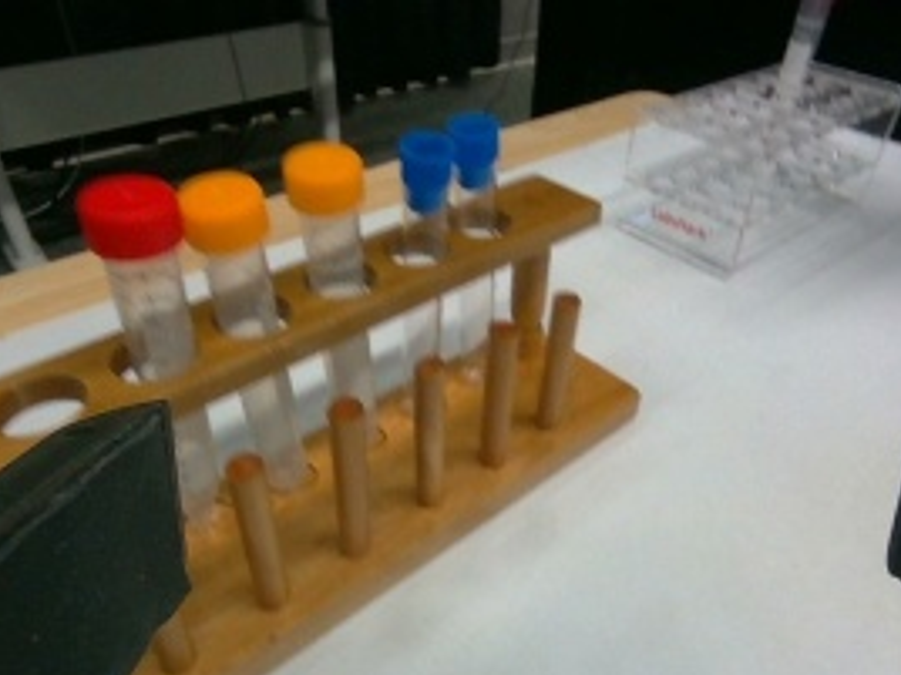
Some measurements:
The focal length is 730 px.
The red cap near <129, 209> — how wide is it in reality, in m? 0.021 m.
